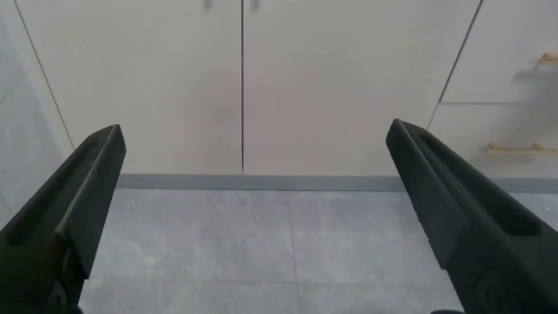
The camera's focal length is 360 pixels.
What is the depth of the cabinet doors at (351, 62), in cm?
71.1
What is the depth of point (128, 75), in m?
0.739
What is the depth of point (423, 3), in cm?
62.3
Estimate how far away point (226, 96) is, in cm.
76.8
